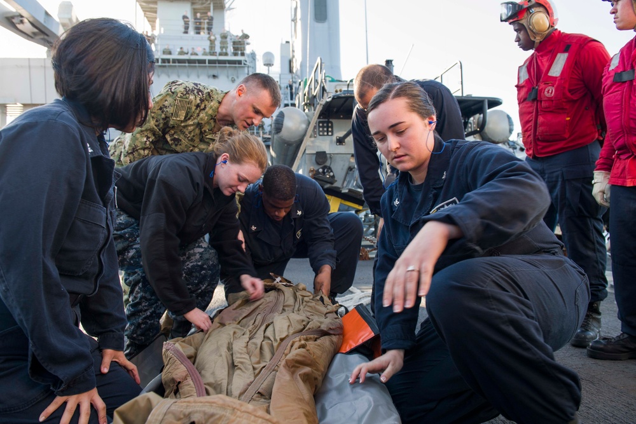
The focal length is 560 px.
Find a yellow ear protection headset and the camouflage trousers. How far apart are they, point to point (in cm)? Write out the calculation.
Yellow ear protection headset: at (537, 23), depth ~ 265.3 cm
Camouflage trousers: at (145, 294), depth ~ 249.3 cm
Gap across the image ~ 219.6 cm
Depth gap = 265.3 - 249.3 = 16.0 cm
Straight-line distance = sqrt(gap across the image**2 + depth gap**2) = sqrt(219.6**2 + 16.0**2) = 220.2 cm
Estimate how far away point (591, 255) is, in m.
2.50
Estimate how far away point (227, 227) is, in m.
2.60
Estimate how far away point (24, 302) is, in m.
1.43
